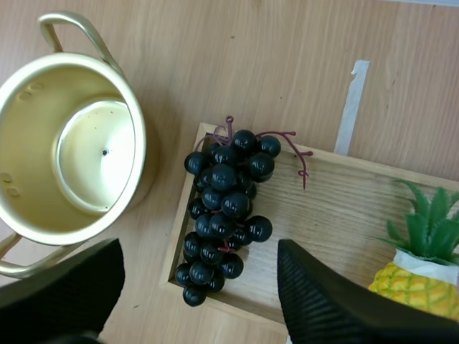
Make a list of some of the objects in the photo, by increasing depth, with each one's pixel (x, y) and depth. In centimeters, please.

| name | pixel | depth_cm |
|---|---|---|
| yellow toy pineapple | [422, 274] | 18.8 |
| black grape bunch | [226, 170] | 20.7 |
| wooden tray | [346, 202] | 24.6 |
| gold metal pot | [74, 155] | 31.3 |

